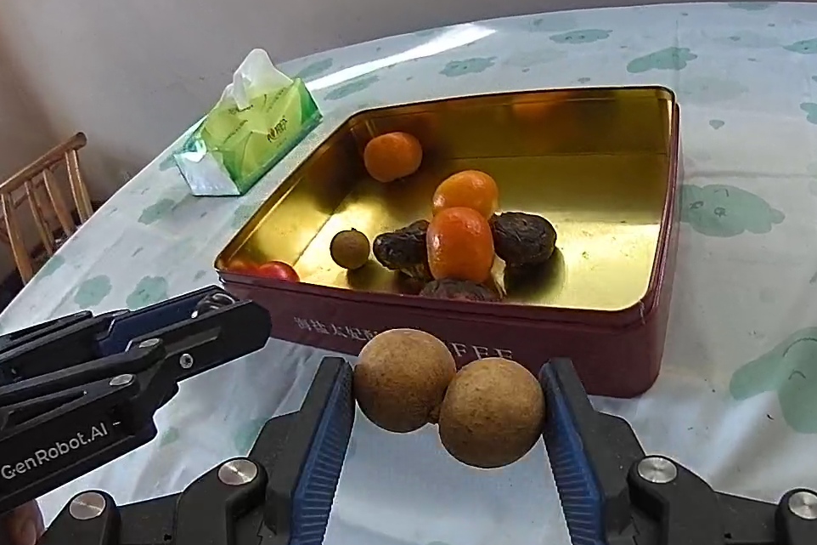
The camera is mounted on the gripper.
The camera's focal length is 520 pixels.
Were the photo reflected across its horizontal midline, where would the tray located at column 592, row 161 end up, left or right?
right
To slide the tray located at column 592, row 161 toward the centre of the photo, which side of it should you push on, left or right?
right
